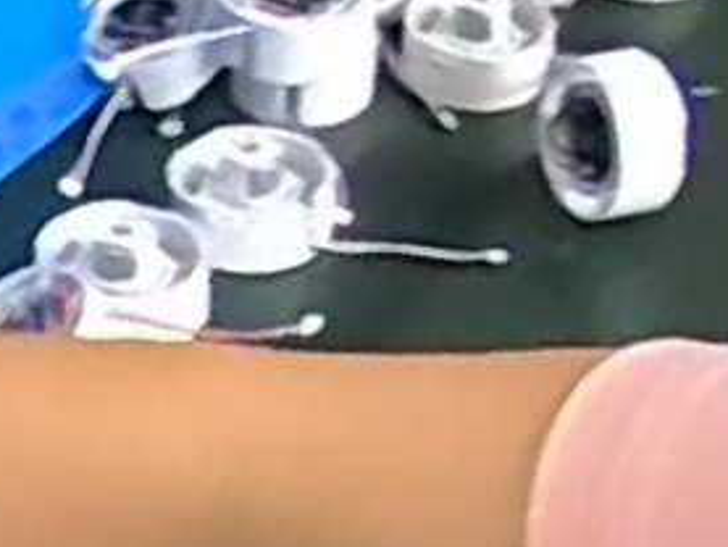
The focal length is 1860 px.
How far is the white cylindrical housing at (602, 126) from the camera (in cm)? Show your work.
Endpoints: (609, 50), (609, 224)
Real span ≈ 5.8 cm
Span in pixels = 224 - 50 = 174 px
Distance = focal length * real span / span in pixels = 1860 * 5.8 / 174 = 62.0 cm
